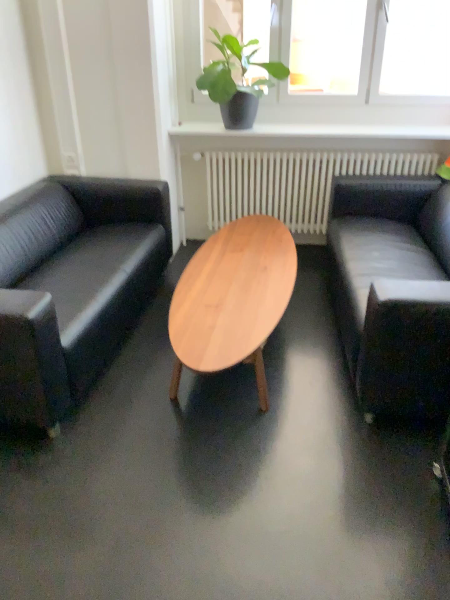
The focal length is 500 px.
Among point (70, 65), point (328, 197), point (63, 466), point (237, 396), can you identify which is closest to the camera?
point (63, 466)

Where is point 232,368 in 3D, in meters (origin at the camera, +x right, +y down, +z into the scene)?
(0.04, 0.37, 2.49)

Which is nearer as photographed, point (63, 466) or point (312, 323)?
point (63, 466)

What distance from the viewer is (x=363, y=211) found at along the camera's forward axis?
10.7ft

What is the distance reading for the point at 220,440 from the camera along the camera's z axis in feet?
6.95

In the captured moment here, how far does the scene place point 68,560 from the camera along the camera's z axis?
5.40ft

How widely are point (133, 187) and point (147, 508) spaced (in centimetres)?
204

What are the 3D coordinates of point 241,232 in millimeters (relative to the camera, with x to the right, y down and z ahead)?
(105, -372, 3049)

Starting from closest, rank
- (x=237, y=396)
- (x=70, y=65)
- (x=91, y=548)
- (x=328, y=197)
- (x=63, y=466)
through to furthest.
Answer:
(x=91, y=548) < (x=63, y=466) < (x=237, y=396) < (x=70, y=65) < (x=328, y=197)

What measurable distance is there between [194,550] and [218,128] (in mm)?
2830

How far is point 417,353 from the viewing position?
1921 millimetres

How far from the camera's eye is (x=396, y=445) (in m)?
2.09

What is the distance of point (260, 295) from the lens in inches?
94.7

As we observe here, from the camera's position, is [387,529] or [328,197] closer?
[387,529]

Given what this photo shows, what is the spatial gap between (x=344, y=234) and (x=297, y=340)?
2.30 ft

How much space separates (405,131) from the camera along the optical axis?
3465 millimetres

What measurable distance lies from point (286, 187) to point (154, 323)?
147 centimetres

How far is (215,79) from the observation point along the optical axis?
3520mm

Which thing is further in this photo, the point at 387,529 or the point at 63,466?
the point at 63,466

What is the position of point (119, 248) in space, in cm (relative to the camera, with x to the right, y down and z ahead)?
(-61, -26, 293)

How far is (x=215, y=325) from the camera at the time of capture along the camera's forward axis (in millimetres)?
2121

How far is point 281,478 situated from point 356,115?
2659 mm

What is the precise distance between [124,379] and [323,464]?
1.06 m
